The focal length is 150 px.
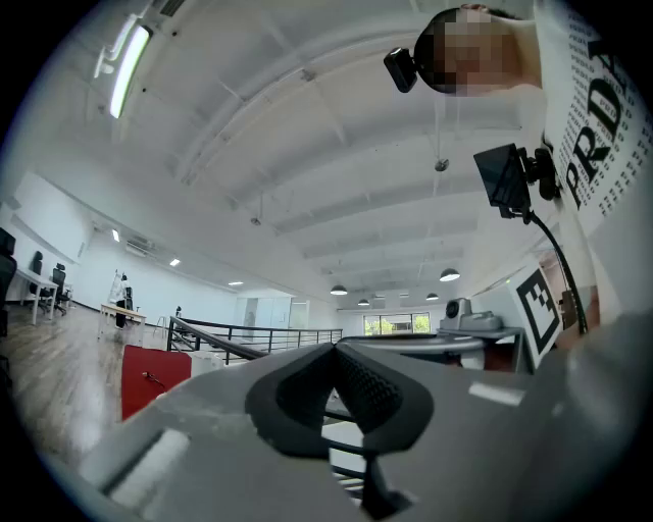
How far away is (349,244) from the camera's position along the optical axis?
4.510m

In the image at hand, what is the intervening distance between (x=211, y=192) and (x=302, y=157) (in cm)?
203.2

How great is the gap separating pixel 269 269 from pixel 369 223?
2.810 metres

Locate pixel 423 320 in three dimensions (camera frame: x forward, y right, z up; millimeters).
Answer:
(5827, 4135, -2449)

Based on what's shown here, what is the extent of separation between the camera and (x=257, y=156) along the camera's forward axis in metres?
1.980

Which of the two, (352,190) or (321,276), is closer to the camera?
(352,190)

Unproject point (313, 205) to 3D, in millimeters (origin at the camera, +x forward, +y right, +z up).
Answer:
(3182, -321, 1279)

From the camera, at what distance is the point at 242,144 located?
68.61 inches

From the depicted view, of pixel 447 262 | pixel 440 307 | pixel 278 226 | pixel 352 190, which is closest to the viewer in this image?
pixel 352 190

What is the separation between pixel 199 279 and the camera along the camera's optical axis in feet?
17.061

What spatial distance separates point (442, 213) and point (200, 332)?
4.669 metres

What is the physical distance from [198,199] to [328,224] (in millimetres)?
2867

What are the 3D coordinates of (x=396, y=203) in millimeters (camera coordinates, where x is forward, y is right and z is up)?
(2795, 1349, 1220)

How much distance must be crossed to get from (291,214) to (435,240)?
397.5cm

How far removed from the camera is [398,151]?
74.38 inches

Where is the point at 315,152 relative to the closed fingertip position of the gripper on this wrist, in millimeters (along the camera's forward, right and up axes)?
(1884, -200, 1735)

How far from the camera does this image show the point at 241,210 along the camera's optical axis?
3151mm

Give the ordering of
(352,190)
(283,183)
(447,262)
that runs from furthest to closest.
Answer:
(447,262) → (352,190) → (283,183)

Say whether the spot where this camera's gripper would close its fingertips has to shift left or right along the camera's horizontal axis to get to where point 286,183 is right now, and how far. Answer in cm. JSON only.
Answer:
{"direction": "left", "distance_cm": 74.5}

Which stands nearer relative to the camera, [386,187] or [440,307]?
[386,187]

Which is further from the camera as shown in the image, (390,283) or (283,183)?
(390,283)

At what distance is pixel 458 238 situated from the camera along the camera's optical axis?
360.5 cm

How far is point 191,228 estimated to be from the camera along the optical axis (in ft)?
7.178

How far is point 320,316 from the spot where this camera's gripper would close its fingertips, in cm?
632.5

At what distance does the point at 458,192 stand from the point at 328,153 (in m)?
2.688

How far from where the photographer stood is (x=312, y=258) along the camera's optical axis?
510.6 cm

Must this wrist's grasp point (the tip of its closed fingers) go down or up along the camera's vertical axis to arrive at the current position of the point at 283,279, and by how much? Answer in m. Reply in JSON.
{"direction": "down", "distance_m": 0.391}
